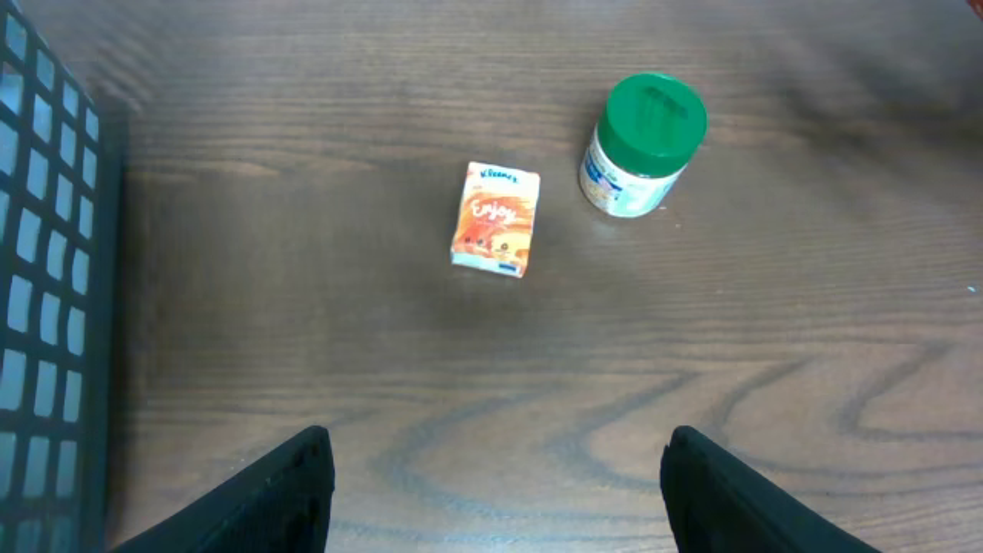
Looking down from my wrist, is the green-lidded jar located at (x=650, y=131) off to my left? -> no
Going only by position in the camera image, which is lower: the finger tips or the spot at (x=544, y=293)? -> the finger tips
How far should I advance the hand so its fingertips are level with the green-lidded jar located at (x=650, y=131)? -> 24.8 cm
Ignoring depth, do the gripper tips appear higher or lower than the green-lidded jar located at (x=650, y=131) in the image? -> lower
